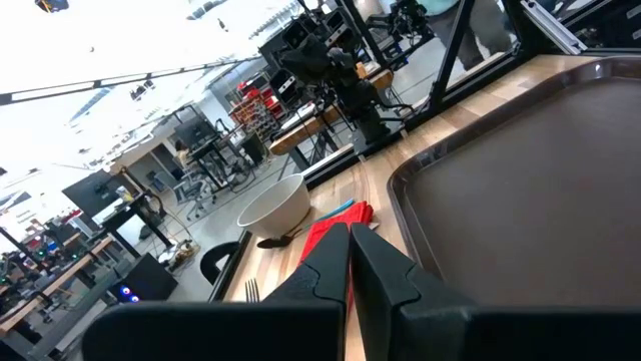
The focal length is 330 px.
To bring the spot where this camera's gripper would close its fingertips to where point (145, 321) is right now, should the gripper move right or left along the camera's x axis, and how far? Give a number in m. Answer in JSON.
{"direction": "left", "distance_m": 0.029}

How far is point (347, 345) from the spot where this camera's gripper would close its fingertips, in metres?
0.256

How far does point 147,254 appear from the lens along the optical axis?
3.494m

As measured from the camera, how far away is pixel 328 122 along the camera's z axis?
174.3cm

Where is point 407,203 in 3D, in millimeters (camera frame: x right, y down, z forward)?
(123, 29, 475)

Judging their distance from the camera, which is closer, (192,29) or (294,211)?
(294,211)

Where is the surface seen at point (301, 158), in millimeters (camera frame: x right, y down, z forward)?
(-124, -143, 1896)

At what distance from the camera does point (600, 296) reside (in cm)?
22.3

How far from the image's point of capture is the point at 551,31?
59.7 cm

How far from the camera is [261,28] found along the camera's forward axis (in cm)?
542.1

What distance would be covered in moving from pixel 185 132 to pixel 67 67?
182.9 centimetres

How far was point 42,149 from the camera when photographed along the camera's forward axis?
4299mm

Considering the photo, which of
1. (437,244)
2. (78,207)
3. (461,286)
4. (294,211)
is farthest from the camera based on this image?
(78,207)

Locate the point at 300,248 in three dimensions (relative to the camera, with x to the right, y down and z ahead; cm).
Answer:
(-3.9, 11.2, 56.3)

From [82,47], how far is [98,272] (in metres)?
3.128

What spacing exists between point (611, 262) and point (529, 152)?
19.9 cm

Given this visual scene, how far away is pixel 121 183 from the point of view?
416.3 cm

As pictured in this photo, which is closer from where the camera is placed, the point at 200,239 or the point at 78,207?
the point at 78,207

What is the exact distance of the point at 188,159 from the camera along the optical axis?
5.819 metres

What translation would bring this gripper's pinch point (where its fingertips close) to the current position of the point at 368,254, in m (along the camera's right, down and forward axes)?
(0.001, -0.001, -0.029)

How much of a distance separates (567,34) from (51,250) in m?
4.630

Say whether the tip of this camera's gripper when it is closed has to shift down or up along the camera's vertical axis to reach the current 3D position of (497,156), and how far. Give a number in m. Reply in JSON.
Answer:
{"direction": "up", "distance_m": 0.055}

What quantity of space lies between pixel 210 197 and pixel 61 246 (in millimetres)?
2929

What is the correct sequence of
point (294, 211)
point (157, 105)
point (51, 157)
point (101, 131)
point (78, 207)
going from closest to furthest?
point (294, 211) → point (78, 207) → point (51, 157) → point (101, 131) → point (157, 105)

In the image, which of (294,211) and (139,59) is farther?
(139,59)

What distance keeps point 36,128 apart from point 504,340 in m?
5.767

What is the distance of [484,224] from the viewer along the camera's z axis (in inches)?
13.62
